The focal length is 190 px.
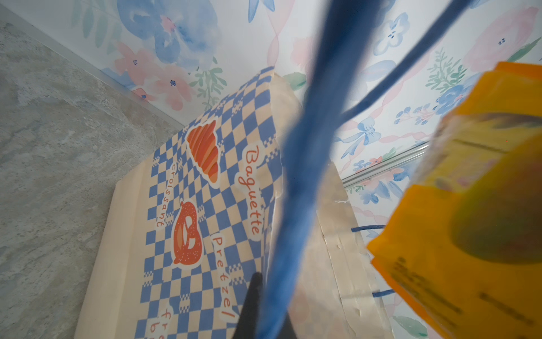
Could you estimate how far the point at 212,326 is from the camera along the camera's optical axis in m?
0.119

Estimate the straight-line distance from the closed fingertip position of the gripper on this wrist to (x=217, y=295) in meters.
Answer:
0.047

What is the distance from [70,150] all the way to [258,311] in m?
0.326

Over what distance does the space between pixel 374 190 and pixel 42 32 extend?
0.999 metres

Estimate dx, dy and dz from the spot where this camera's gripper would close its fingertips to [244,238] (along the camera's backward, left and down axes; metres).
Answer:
(-0.023, 0.013, -0.014)

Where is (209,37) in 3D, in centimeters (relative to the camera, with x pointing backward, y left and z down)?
(-34.5, 10.4, -23.3)

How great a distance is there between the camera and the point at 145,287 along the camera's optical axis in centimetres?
16.6

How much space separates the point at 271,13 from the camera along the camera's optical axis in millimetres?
335

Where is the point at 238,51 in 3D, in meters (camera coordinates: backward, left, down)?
(-0.373, 0.055, -0.226)

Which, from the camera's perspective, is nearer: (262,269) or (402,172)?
(262,269)

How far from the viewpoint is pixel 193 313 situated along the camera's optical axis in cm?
13.1

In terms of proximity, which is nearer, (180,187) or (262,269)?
(262,269)

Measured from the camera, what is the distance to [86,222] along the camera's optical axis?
23.6 cm

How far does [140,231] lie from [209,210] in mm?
102

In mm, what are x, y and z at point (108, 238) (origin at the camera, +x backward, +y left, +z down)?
(-221, 185, 70)

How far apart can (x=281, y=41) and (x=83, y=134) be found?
1.198 ft

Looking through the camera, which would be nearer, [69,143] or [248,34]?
[69,143]

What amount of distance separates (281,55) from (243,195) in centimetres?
36.9

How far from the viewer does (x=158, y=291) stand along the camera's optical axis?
15.7 cm

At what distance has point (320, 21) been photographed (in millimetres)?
359

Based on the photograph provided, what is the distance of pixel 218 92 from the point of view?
433mm

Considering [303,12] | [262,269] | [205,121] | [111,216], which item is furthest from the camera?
[303,12]

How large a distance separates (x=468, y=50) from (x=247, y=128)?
2.197ft

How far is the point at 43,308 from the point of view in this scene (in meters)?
0.184

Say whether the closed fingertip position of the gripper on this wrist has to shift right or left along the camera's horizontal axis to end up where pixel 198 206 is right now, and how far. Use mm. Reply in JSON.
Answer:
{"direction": "left", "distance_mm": 54}

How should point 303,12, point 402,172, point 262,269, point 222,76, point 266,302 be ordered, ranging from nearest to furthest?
point 266,302
point 262,269
point 303,12
point 222,76
point 402,172

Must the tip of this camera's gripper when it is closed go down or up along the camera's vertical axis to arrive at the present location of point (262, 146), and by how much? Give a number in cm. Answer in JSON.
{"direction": "up", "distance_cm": 6.7}
